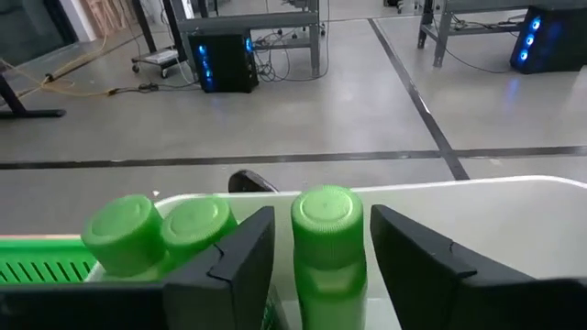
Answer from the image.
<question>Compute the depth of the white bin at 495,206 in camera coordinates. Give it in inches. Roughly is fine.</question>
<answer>5 inches</answer>
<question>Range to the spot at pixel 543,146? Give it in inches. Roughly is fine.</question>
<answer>67 inches</answer>
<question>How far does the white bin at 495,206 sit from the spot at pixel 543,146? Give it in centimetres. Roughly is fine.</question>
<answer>206 centimetres</answer>
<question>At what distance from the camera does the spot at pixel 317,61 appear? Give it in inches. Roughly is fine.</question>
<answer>111 inches</answer>
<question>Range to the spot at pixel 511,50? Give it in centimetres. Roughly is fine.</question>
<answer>292 centimetres</answer>
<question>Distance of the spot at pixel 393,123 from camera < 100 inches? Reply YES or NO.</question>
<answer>YES</answer>
